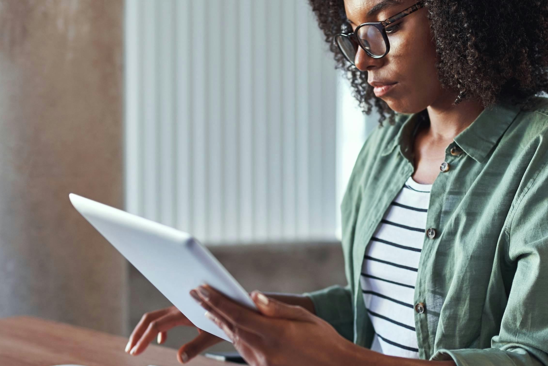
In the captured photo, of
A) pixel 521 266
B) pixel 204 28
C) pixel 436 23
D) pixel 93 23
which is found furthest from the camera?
pixel 204 28

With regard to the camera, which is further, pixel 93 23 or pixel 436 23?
pixel 93 23

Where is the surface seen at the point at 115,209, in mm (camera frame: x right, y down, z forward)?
(-150, 25, 803)

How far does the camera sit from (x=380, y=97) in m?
1.39

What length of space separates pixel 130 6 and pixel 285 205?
1.17 meters

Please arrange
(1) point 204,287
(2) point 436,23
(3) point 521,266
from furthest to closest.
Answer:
(2) point 436,23, (3) point 521,266, (1) point 204,287

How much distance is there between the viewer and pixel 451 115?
144 centimetres

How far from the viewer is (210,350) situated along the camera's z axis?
1.73 metres

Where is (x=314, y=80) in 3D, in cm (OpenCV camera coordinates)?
(20, -49, 408)

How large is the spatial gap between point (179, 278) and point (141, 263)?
12 cm

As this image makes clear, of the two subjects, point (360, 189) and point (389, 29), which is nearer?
point (389, 29)

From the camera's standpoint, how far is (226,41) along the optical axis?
380 centimetres

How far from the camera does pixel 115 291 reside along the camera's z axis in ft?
9.17

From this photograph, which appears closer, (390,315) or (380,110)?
(390,315)

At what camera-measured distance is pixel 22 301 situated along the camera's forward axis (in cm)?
262

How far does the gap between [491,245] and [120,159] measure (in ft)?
5.78

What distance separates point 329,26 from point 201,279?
3.48 feet

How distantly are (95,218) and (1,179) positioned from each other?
70.7 inches

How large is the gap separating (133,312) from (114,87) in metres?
1.15

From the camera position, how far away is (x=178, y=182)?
3660 mm

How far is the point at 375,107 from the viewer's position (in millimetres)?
1753

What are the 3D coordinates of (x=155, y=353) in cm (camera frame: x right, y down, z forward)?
(-20, 29, 146)

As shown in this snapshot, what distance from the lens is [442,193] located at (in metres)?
1.34
